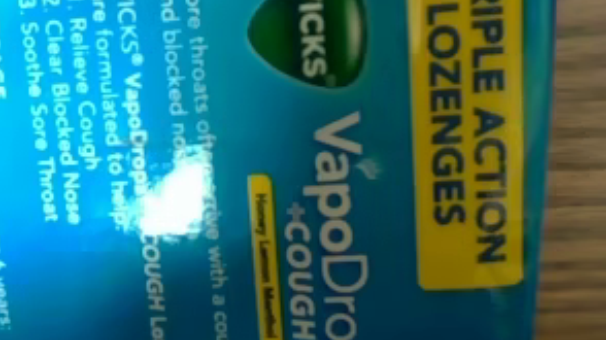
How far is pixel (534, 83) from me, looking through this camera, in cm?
6.5 centimeters
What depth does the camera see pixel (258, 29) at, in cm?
6.3 centimeters
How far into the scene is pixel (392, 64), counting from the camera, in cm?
6.4 centimeters
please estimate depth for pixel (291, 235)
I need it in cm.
6.7 centimeters
